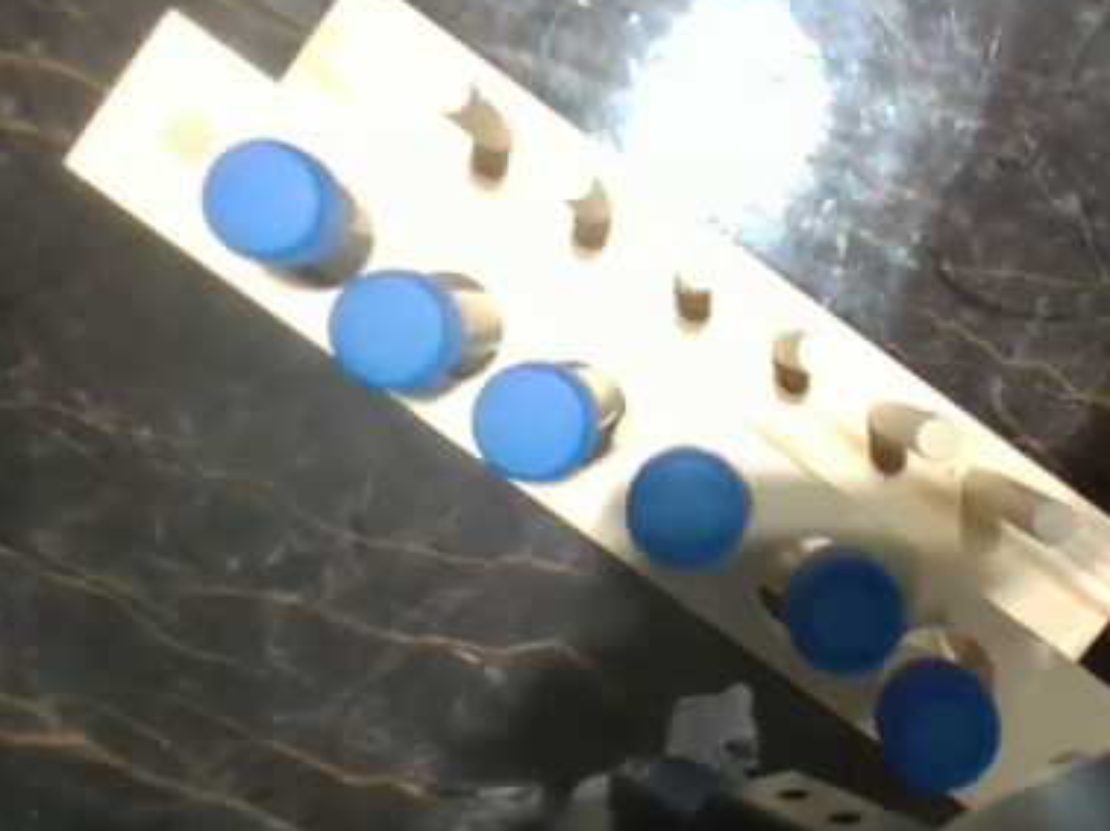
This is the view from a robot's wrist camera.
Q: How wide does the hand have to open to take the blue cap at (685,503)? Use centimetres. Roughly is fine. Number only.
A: 2
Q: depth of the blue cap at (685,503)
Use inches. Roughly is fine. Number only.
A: 9
